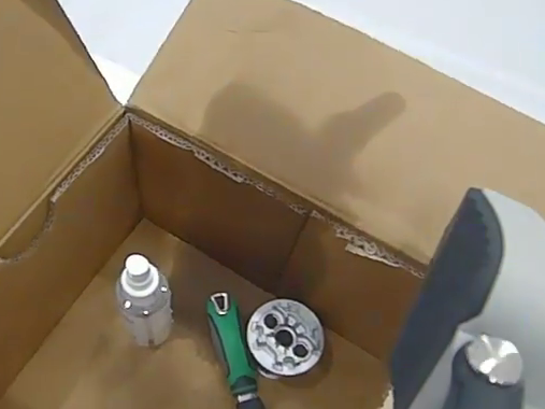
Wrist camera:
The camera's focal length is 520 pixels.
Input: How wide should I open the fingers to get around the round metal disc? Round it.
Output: Looks like 6 centimetres.
